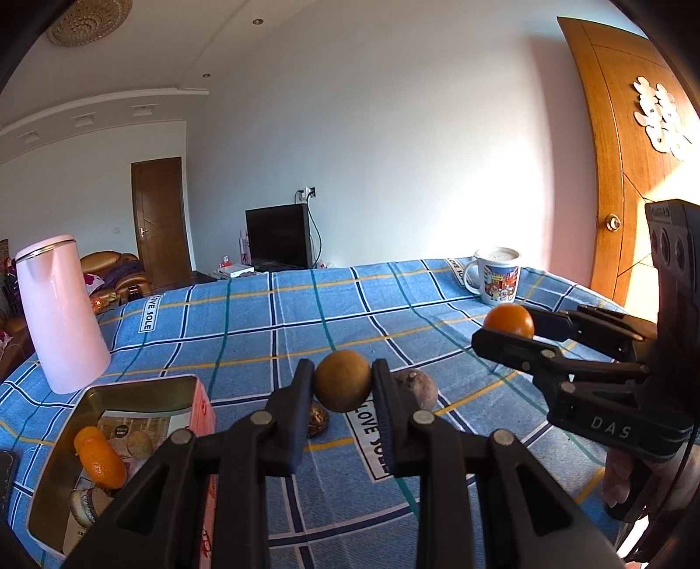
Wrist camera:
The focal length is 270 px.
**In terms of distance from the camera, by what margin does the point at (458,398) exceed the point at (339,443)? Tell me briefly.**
3.6 cm.

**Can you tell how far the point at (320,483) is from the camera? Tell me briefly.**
Depth: 16.0 cm.

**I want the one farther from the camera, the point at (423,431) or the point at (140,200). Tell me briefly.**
It would be the point at (140,200).

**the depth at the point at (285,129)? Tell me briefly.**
Depth: 174.3 cm.

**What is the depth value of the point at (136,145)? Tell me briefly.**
It's roughly 266.7 cm from the lens.

